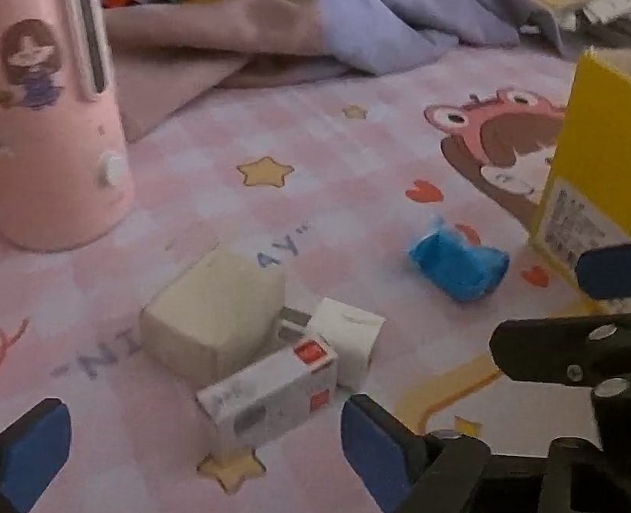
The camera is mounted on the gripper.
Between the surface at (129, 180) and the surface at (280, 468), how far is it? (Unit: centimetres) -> Estimated: 19.0 cm.
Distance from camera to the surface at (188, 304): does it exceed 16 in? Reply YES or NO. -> NO.
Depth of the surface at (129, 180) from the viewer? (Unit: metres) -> 0.318 m from the camera.
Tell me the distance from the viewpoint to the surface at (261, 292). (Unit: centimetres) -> The surface at (261, 292) sits about 24.5 cm away.
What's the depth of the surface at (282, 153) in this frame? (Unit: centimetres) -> Somewhere near 38.2 cm.
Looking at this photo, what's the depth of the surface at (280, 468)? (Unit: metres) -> The camera is 0.212 m from the surface at (280, 468).
